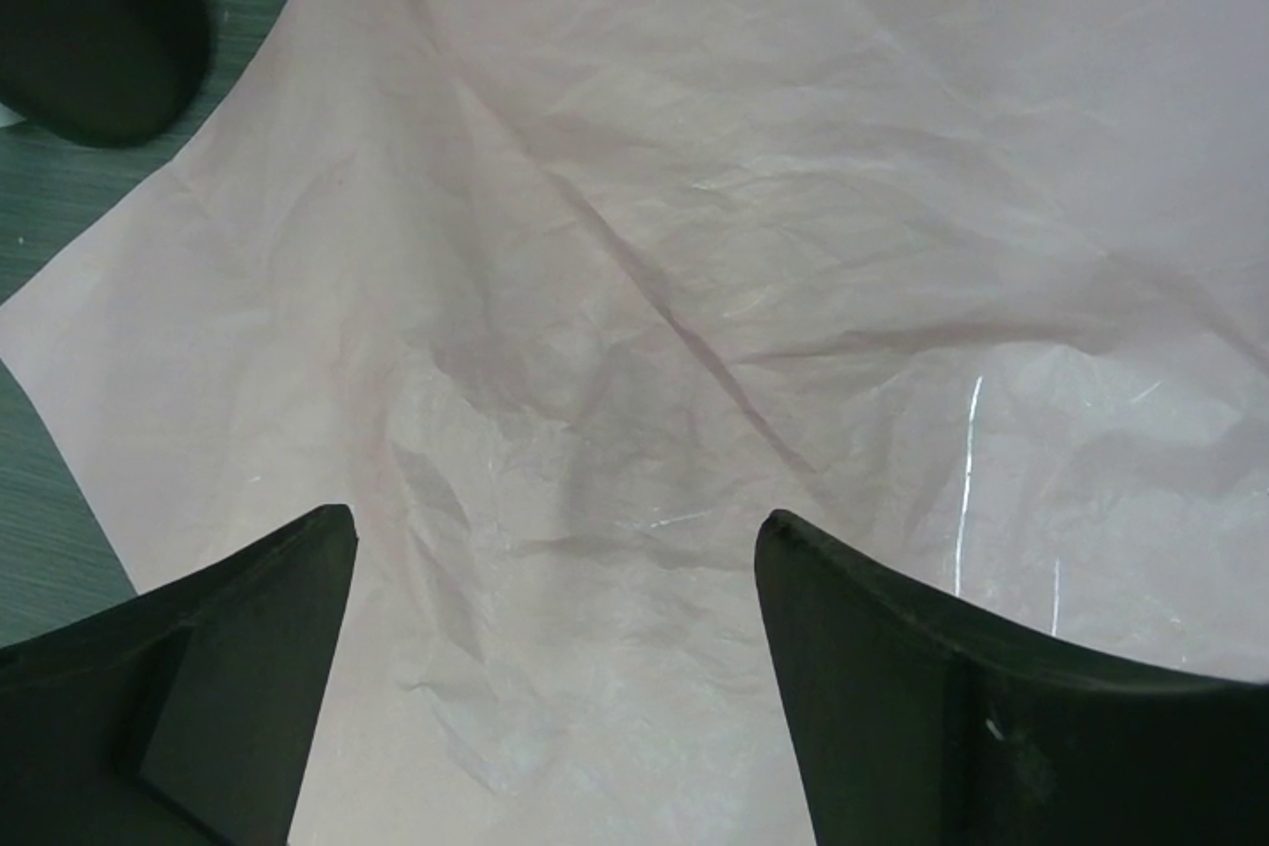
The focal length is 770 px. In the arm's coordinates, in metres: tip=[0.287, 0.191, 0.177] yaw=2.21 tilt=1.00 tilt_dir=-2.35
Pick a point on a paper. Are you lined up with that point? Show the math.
Paper: at (586, 277)
Spot straight below the gripper: (650, 519)
Offset right in the picture ≈ -0.025 m
Offset up in the picture ≈ 0.099 m
Picture right, in the arm's axes = (cos(yaw), sin(yaw)) = (cos(2.21), sin(2.21)) = (-0.597, 0.803)
Picture up, in the arm's axes = (-sin(yaw), cos(yaw)) = (-0.803, -0.597)
Move = offset right · picture right + offset up · picture up = -0.025 · (-0.597, 0.803) + 0.099 · (-0.803, -0.597) = (-0.065, -0.079) m
New position = tip + move = (0.287, 0.191) + (-0.065, -0.079) = (0.222, 0.112) m
Distance to move = √((-0.065)² + (-0.079)²) = 0.102 m
Lined up (within 0.02 m)? 0.102 ≥ 0.02, so no
